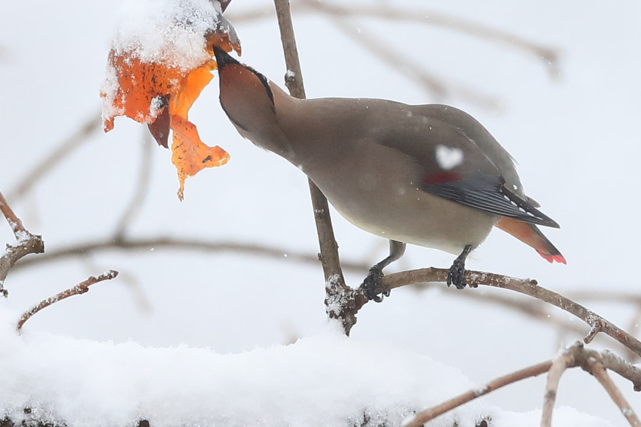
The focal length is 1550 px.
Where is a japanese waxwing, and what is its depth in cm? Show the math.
Position in the image: (390, 167)
Edges: (220, 89), (562, 256)
Apparent size = √((562 − 220)² + (256 − 89)²) = 381 px
Real size ≈ 16.9 cm
Depth = focal length × real size / apparent size = 1550 × 16.9 / 381 = 68.8 cm
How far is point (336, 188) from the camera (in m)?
0.669
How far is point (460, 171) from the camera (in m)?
0.721
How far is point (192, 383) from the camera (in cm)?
60.5
